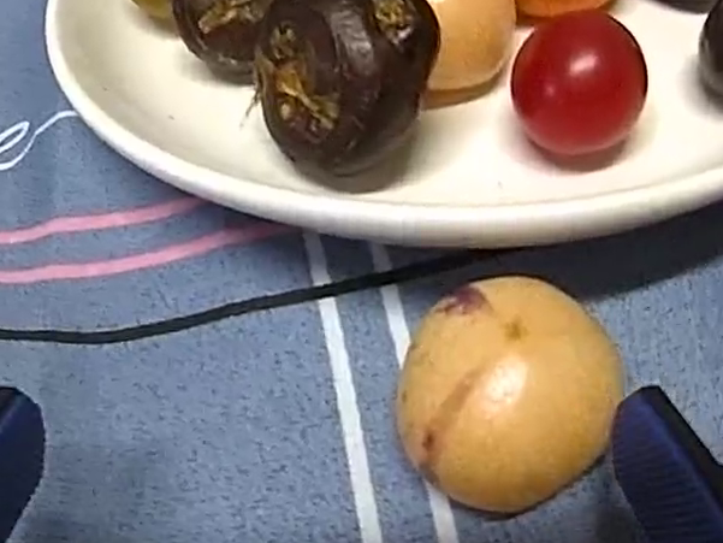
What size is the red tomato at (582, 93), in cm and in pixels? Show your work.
Physical size ~ 3.0 cm
Opposite edges: (557, 18), (601, 151)
Size in the image = sqrt((601 - 557)**2 + (151 - 18)**2) = 140 px
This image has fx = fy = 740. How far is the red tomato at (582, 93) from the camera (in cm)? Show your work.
Distance from the camera = focal length * physical size / size in the image = 740 * 3.0 / 140 = 15.9 cm
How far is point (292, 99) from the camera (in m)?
0.157
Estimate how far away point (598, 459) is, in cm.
12.4
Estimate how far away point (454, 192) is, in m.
0.162
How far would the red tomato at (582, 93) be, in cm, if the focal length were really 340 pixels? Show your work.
Distance from the camera = focal length * physical size / size in the image = 340 * 3.0 / 140 = 7.3 cm
